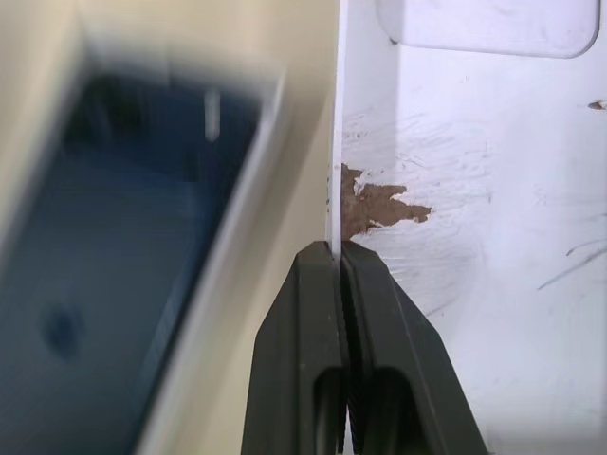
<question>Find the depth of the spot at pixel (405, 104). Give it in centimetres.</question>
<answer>The depth is 11.9 centimetres.</answer>
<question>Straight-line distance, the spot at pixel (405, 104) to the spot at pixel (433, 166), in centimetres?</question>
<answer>The distance is about 2.2 centimetres.</answer>
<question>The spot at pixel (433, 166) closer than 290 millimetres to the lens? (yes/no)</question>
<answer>yes</answer>
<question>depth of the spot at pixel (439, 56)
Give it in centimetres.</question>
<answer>It's 12.1 centimetres away.</answer>
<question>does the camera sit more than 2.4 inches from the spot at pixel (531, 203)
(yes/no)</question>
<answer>yes</answer>
